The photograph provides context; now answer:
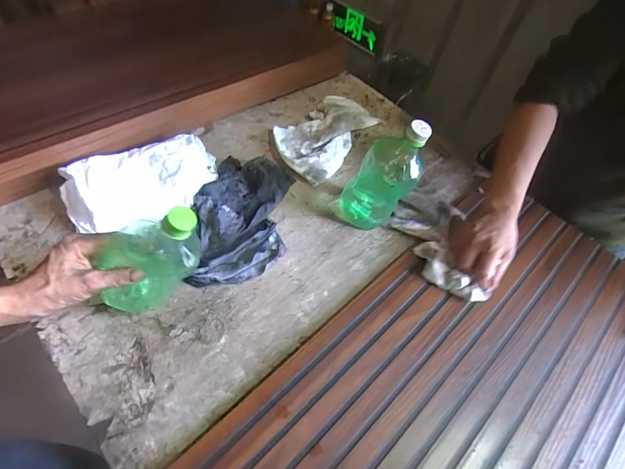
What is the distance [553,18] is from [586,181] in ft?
2.030

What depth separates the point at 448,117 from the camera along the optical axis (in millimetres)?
1475

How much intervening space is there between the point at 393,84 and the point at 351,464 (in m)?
1.431

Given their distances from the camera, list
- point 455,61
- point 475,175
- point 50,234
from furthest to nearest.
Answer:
point 455,61, point 475,175, point 50,234

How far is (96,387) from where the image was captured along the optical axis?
1.480 feet

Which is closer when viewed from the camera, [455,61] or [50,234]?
[50,234]

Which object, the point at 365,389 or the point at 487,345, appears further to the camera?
the point at 487,345

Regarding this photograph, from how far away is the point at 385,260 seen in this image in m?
0.601

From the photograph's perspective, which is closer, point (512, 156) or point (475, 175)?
point (512, 156)

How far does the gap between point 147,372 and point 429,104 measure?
143.2 cm

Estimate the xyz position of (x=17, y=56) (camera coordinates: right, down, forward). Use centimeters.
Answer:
(-52.2, -31.4, 64.5)

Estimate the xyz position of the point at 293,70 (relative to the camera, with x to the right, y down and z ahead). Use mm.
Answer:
(-38, -329, 749)

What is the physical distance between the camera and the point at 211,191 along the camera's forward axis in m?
0.602

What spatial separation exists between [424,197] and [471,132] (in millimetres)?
911

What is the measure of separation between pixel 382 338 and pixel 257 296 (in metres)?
0.185

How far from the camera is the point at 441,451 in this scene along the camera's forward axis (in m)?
0.450

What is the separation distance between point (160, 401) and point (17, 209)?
1.288 ft

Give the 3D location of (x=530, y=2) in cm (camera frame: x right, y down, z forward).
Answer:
(57.4, -61.2, 100.5)

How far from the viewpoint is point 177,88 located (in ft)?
2.149

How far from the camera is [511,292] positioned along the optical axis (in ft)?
1.918

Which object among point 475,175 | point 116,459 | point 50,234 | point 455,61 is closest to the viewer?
point 116,459

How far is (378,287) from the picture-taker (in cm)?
56.8

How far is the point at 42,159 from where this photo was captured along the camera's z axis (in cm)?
55.7
